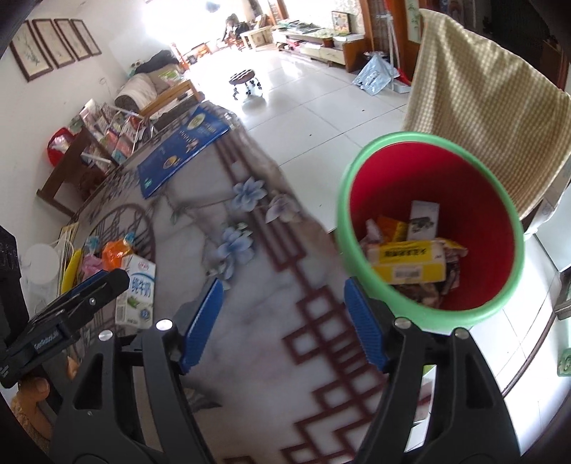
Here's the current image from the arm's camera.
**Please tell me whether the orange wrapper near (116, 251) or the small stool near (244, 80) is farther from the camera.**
The small stool

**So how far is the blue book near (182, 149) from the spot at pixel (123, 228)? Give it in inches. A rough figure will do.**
~9 in

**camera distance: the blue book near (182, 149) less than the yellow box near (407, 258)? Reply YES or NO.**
NO

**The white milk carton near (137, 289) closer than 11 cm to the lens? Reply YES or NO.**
NO

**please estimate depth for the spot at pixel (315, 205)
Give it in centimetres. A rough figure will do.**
~120 cm

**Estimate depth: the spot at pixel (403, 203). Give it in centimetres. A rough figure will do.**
~33 cm

